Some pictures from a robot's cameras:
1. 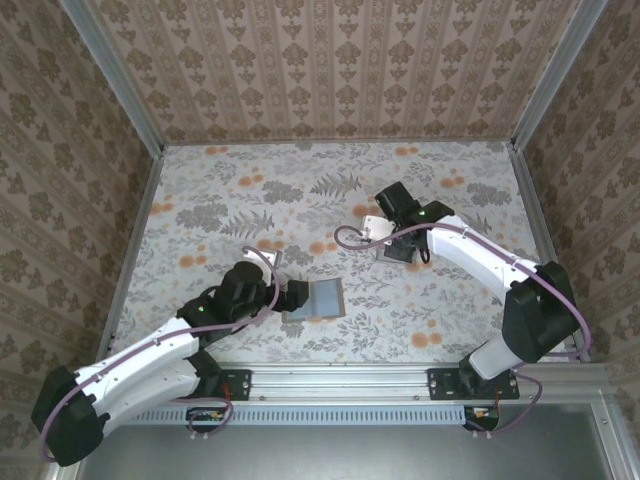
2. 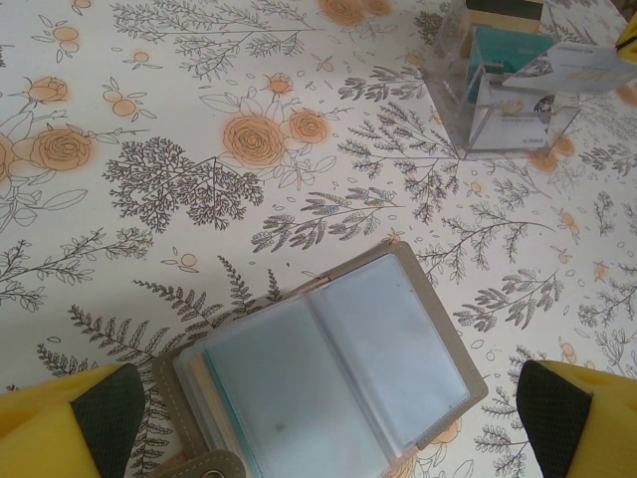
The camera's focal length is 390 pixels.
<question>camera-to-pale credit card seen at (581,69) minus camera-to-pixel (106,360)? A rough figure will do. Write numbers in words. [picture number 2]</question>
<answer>Nine centimetres</answer>
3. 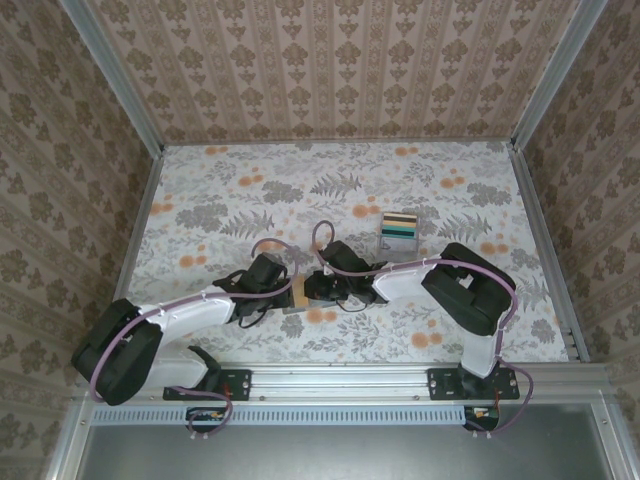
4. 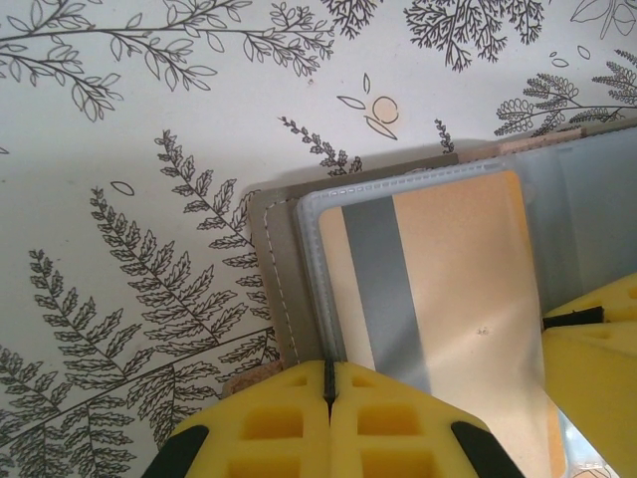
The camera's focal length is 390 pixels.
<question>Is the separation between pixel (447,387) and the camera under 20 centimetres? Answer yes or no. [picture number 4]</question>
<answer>Yes</answer>
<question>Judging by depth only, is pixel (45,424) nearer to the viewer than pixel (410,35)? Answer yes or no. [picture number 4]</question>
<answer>Yes</answer>
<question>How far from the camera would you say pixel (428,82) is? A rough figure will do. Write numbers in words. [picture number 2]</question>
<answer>Thirty-three centimetres</answer>
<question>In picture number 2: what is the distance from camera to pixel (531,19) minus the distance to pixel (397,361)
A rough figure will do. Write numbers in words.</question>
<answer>Eleven centimetres</answer>
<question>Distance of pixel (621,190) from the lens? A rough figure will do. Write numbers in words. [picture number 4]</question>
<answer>Twelve centimetres</answer>
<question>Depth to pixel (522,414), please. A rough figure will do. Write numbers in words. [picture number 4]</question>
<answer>Eleven centimetres</answer>
